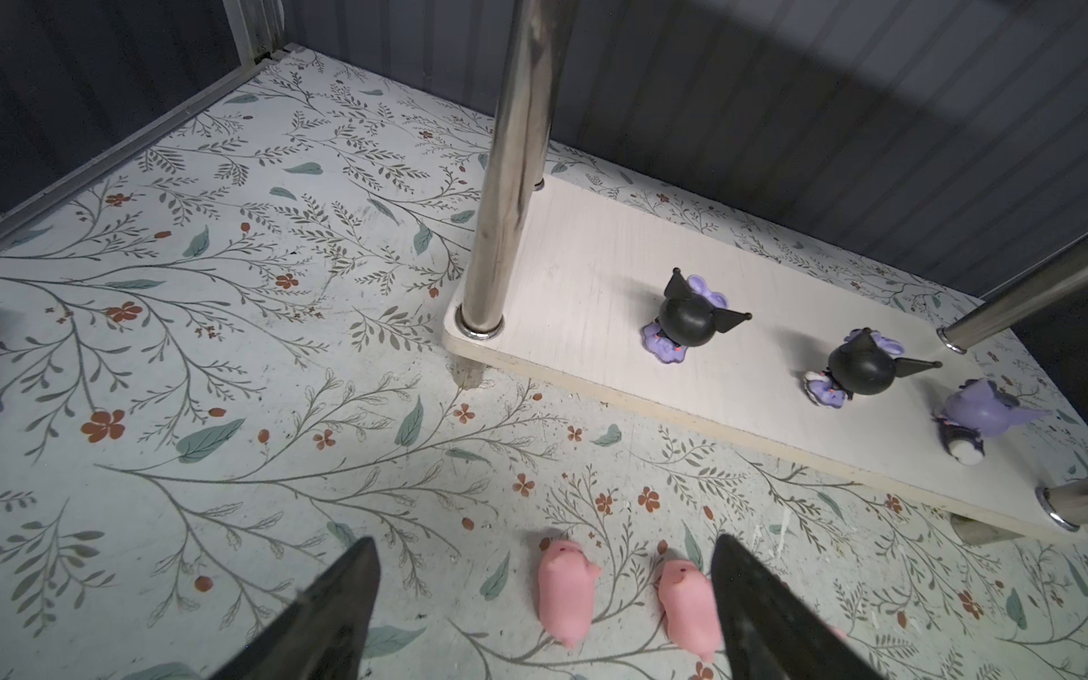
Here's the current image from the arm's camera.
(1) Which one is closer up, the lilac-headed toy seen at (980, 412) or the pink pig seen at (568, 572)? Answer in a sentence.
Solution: I'd say the pink pig.
